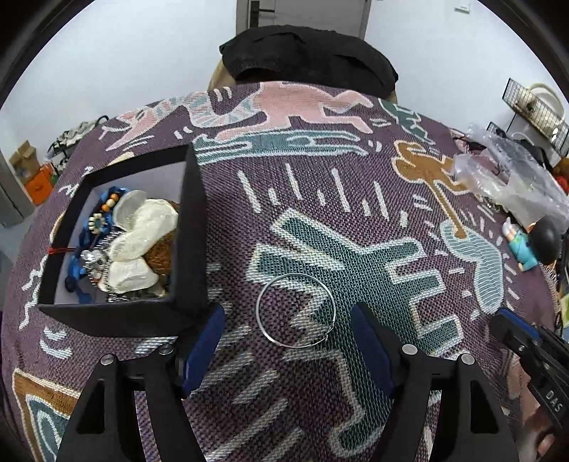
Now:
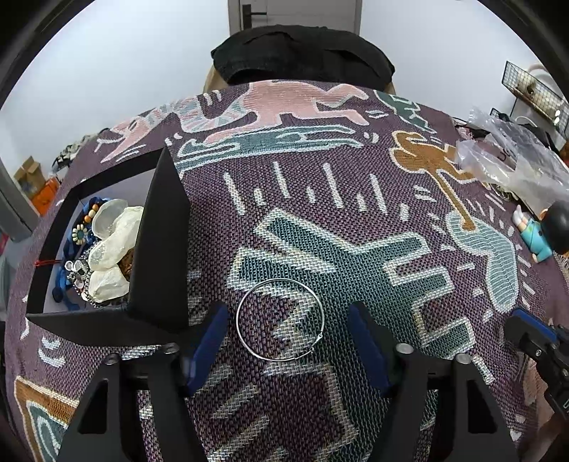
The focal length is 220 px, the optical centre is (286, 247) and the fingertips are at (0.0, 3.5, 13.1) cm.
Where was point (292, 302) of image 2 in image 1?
[307, 295]
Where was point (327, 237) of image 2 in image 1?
[337, 238]
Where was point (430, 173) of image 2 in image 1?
[427, 183]
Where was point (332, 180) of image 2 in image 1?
[340, 185]
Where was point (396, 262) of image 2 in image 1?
[396, 263]
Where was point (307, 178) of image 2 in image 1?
[317, 182]
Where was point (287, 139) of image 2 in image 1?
[297, 142]
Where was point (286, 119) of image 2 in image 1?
[294, 122]
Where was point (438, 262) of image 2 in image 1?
[432, 265]
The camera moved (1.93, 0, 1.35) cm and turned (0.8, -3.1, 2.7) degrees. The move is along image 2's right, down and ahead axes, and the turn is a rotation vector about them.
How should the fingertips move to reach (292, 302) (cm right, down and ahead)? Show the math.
Match in image 1: (307, 295)
Lens distortion: small
Without the rotation = (307, 295) rotated by (-0.8, 3.1, -2.7) degrees = (322, 297)
Parallax in x = 322 - 292 = 30 px
Pixels from centre = 322 - 286 = 36 px
Depth = (focal length · move right - pixels from centre · move ahead) / parallax = (220 · 1.93 - 36 · 1.35) / 30 = (424.6 - 48.6) / 30 = 376 / 30 = 12.5 cm
Right of the camera = (x - centre x) · depth / focal length = (292 - 286) · 12.5 / 220 = 0.3 cm
Down from the camera = (y - centre y) · depth / focal length = (302 - 247) · 12.5 / 220 = 3.1 cm
From the fingertips = (right, down, depth) - fingertips = (0.3, 3.1, 12.5) - (0.0, 3.5, 13.1) = (0.3, -0.4, -0.6) cm
Between the fingers? yes
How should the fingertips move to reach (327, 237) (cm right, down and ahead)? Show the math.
Match in image 1: (337, 238)
Lens distortion: small
Without the rotation = (337, 238) rotated by (-0.8, 3.1, -2.7) degrees = (349, 238)
Parallax in x = 349 - 327 = 22 px
Pixels from centre = 349 - 286 = 63 px
Depth = (focal length · move right - pixels from centre · move ahead) / parallax = (220 · 1.93 - 63 · 1.35) / 22 = (424.6 - 85.05) / 22 = 339.55 / 22 = 15.4 cm
Right of the camera = (x - centre x) · depth / focal length = (327 - 286) · 15.4 / 220 = 2.9 cm
Down from the camera = (y - centre y) · depth / focal length = (237 - 247) · 15.4 / 220 = -0.7 cm
From the fingertips = (right, down, depth) - fingertips = (2.9, -0.7, 15.4) - (0.0, 3.5, 13.1) = (2.9, -4.2, 2.3) cm
Between the fingers? no
